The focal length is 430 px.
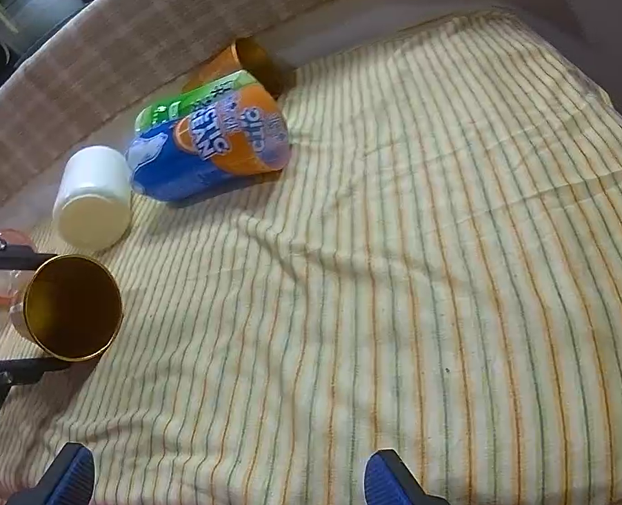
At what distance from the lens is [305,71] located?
0.419 metres

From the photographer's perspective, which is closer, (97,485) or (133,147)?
(97,485)

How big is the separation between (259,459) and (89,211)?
27.3 centimetres

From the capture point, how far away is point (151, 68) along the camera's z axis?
421 mm

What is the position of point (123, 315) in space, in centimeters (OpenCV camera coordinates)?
(-13.2, 4.2, 27.6)

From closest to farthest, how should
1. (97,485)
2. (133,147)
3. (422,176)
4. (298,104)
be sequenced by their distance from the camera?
(97,485) < (422,176) < (133,147) < (298,104)

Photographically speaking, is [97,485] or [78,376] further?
[78,376]

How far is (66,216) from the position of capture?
0.328 m

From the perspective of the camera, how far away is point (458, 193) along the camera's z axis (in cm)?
21.6

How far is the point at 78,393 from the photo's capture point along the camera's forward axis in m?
0.243

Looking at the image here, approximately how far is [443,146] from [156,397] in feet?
0.729

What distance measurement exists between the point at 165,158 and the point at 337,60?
21.0 centimetres

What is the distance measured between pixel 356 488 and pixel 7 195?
2.099 ft

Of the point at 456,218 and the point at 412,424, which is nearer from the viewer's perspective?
the point at 412,424

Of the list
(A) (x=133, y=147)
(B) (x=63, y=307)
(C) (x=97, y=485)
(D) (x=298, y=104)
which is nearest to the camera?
(C) (x=97, y=485)

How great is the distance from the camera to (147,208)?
378 millimetres

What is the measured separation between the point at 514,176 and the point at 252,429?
0.184 m

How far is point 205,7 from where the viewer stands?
14.77 inches

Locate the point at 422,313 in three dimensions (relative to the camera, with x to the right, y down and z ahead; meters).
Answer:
(0.049, 0.025, 0.178)

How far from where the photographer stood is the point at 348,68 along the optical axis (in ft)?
1.238

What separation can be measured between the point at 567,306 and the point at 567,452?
5.8 centimetres

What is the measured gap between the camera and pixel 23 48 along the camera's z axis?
455 millimetres

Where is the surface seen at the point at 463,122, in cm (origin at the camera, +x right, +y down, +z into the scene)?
(10.0, -8.6, 25.4)
